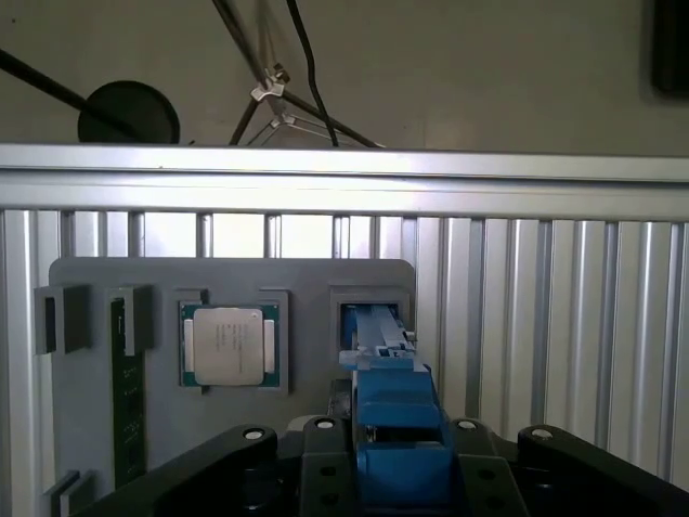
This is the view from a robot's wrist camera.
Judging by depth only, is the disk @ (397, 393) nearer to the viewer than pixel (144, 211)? yes
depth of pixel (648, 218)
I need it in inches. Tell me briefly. Depth: 10.1 inches.
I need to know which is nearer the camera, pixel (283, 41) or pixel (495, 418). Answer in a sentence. It's pixel (495, 418).
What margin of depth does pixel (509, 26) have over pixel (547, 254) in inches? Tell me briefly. Around 33.3 inches deeper.
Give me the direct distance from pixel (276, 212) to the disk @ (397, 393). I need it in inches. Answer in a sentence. That's roughly 6.3 inches.
